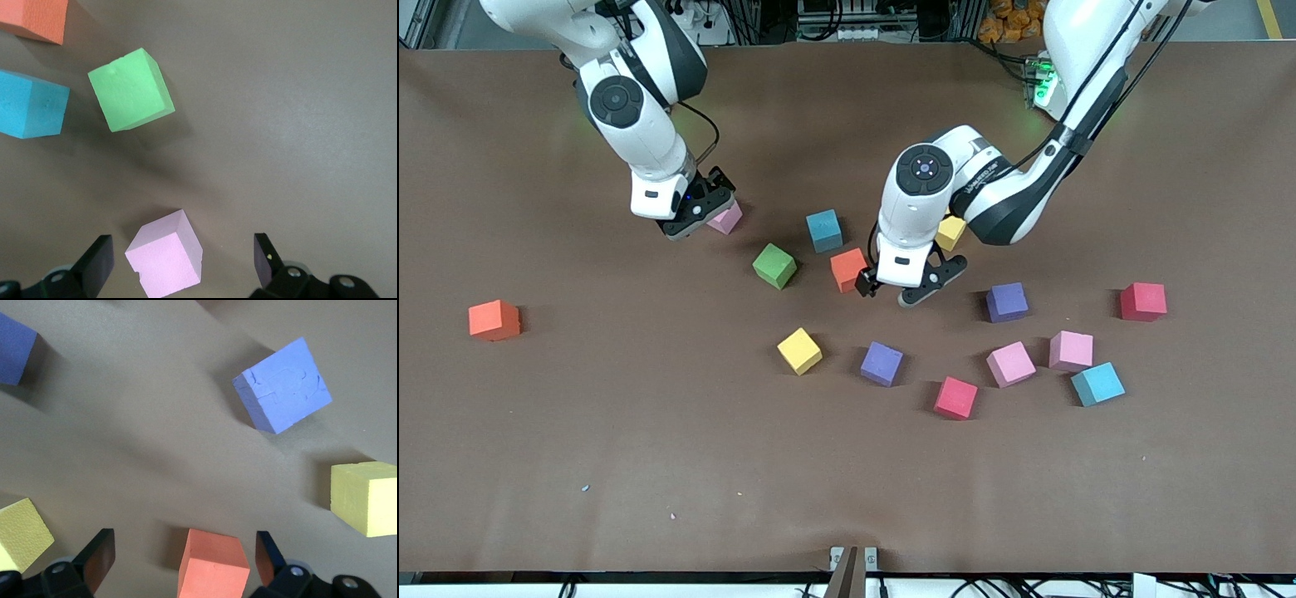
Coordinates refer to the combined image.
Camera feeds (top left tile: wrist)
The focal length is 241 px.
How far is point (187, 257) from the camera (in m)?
0.237
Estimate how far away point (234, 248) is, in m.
0.298
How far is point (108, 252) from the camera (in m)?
0.141
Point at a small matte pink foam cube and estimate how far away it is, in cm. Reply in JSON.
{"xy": [164, 259], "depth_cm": 23.8}
